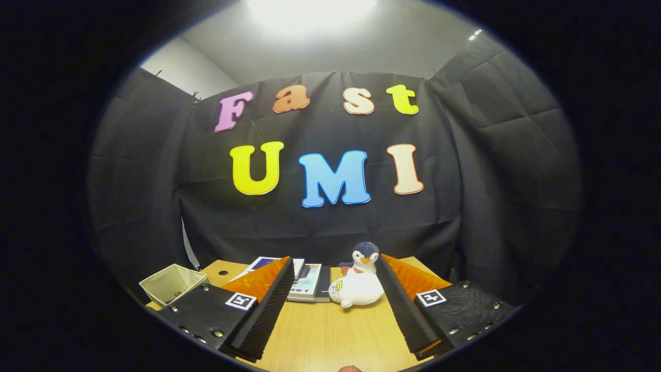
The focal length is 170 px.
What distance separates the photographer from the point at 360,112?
0.88 metres

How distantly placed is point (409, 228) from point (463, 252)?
0.40 meters

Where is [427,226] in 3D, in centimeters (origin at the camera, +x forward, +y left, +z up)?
(79.8, -49.1, -20.6)

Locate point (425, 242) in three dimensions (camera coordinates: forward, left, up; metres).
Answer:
(0.793, -0.491, -0.312)

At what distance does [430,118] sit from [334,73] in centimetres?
72.1

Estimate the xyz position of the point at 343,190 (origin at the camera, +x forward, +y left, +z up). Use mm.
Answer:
(868, -39, 12)

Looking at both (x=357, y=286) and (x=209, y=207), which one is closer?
(x=357, y=286)

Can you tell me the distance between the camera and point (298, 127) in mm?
869

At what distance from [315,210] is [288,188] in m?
0.19

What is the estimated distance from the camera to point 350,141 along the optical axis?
868 mm

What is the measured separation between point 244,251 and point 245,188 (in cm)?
43.1

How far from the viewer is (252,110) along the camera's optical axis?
2.868 ft

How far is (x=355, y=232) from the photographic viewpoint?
0.87 meters

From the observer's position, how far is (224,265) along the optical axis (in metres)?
0.74

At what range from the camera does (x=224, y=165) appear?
862mm

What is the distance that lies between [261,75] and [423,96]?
2.46 meters

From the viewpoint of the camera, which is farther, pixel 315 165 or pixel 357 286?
pixel 315 165

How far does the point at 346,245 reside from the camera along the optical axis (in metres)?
0.87

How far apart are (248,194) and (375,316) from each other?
89.3cm

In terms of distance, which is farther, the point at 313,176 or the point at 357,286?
the point at 313,176

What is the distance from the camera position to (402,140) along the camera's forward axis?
85.9cm
